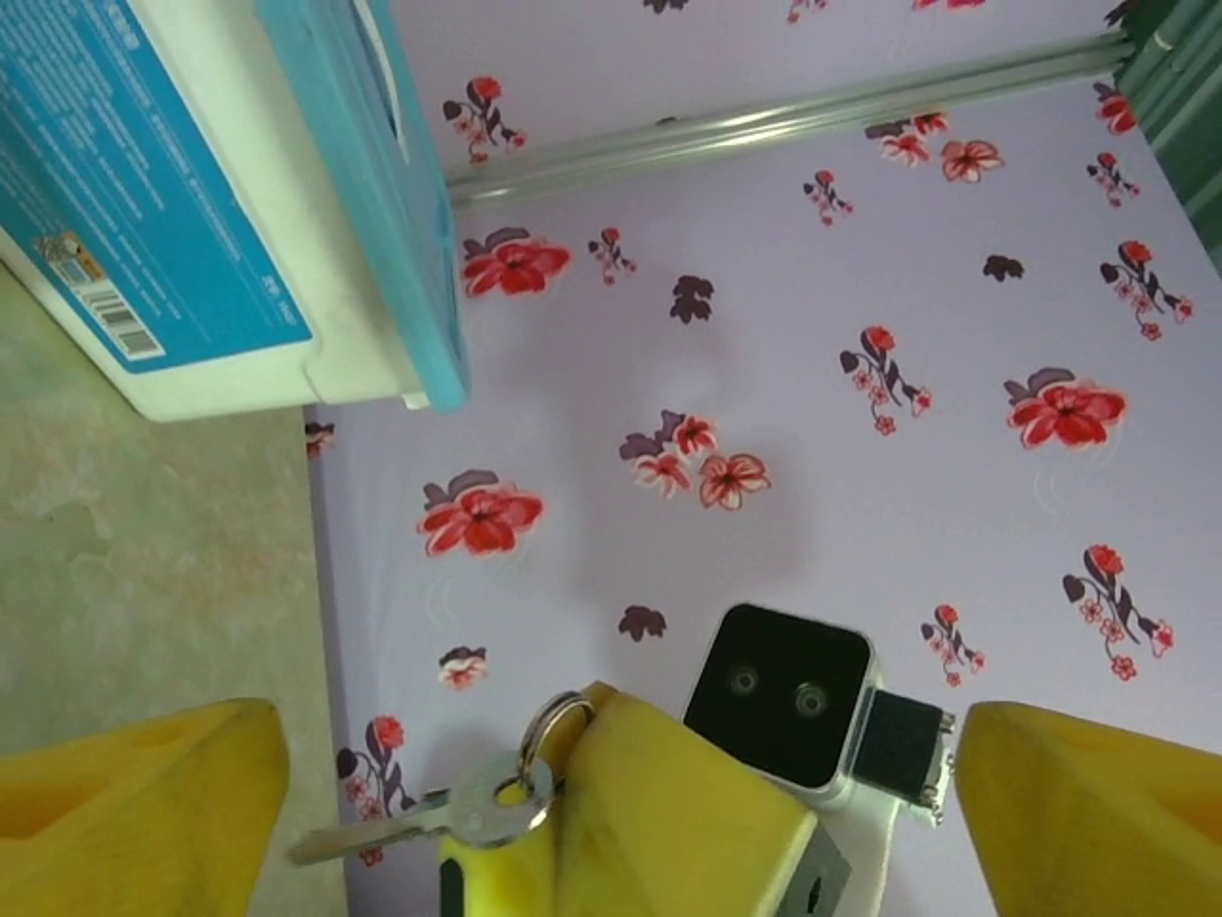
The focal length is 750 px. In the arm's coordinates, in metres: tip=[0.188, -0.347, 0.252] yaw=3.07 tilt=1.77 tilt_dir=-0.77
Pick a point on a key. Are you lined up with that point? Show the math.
Key: pixel (493, 810)
Going straight down, the gripper lands: left of the image
Error right in the image ≈ 0.010 m
Error up in the image ≈ 0.013 m
Image right, in the arm's axes = (cos(yaw), sin(yaw)) = (cos(3.07), sin(3.07)) = (-0.997, 0.072)
Image up, in the arm's axes = (-sin(yaw), cos(yaw)) = (-0.072, -0.997)
Move = error right × image right + error up × image up = 0.010 × (-0.997, 0.072) + 0.013 × (-0.072, -0.997) = (-0.011, -0.012) m
Target = tip + move = (0.188, -0.347) + (-0.011, -0.012) = (0.177, -0.359) m
Distance to move = √((-0.011)² + (-0.012)²) = 0.016 m
Lined up (within 0.02 m)? 0.016 < 0.02, so yes
